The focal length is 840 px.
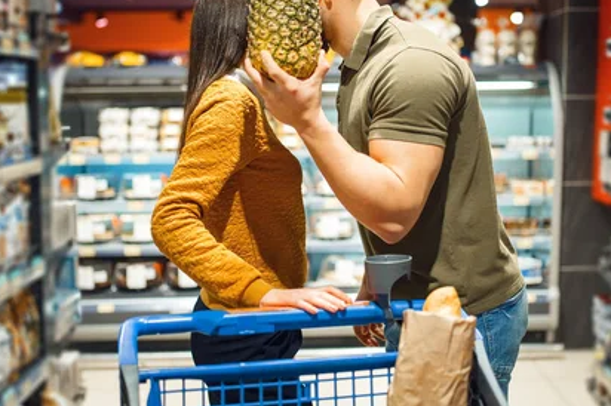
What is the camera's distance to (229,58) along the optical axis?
1659mm

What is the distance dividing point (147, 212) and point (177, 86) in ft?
2.55

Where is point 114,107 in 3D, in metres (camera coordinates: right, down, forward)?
(-1.17, -0.59, 5.14)

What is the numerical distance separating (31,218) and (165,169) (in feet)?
6.34

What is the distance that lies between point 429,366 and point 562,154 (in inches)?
160

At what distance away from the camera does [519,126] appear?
5.16 meters

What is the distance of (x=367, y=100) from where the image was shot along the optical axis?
1.48 m

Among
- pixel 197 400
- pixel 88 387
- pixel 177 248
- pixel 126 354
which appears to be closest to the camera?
pixel 126 354

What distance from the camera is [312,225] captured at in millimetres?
5123

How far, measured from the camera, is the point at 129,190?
5.06m

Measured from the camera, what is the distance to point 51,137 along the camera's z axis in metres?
3.26

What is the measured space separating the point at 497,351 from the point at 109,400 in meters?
3.10

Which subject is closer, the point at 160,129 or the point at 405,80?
the point at 405,80

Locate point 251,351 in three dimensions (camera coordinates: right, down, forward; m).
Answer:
(-0.11, 0.29, 1.65)

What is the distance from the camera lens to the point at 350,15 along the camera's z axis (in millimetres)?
1650

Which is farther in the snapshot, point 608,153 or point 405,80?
point 608,153

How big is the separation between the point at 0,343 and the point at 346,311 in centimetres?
193

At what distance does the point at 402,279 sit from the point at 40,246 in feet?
6.60

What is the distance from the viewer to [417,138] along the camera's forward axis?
1.35 metres

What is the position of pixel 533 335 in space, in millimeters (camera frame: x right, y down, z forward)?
(1393, 812, 5107)

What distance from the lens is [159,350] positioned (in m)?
5.06

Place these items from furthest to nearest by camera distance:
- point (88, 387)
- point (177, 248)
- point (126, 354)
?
1. point (88, 387)
2. point (177, 248)
3. point (126, 354)

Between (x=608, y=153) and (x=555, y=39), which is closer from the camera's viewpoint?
(x=608, y=153)
